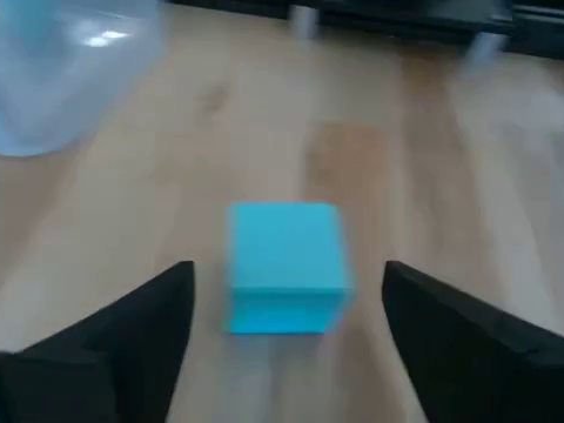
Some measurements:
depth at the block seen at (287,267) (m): 0.10
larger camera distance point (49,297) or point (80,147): point (80,147)
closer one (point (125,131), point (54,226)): point (54,226)
